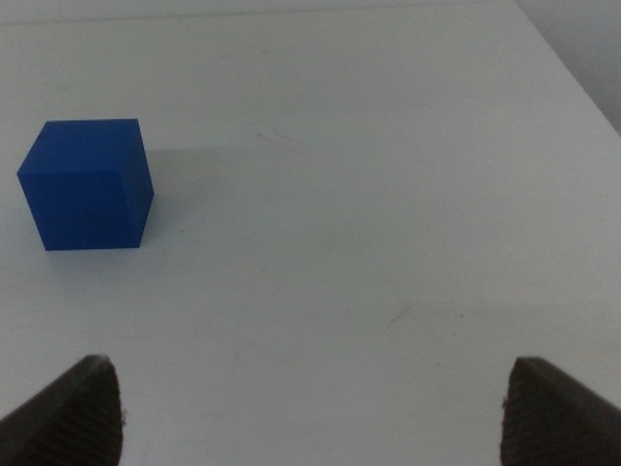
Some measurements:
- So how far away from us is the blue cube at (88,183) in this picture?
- approx. 31.4 centimetres
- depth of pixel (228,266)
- approx. 33.4 centimetres
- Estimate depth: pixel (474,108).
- approx. 45.5 centimetres
